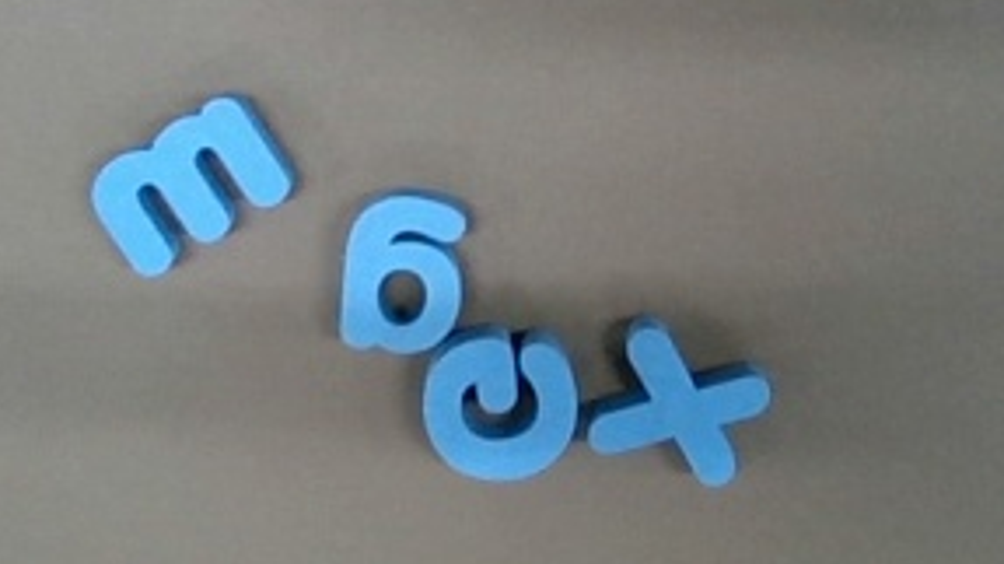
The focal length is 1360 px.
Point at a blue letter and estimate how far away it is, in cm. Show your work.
Position in the image: (162, 187)
Endpoints: (110, 231), (270, 137)
Size in the image = √((270 − 110)² + (231 − 137)²) = 186 px
Actual size ≈ 3.7 cm
Depth = focal length × actual size ÷ size in the image = 1360 × 3.7 ÷ 186 = 27.1 cm
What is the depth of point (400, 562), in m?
0.294
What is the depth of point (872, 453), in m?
0.291
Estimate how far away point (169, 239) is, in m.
0.274
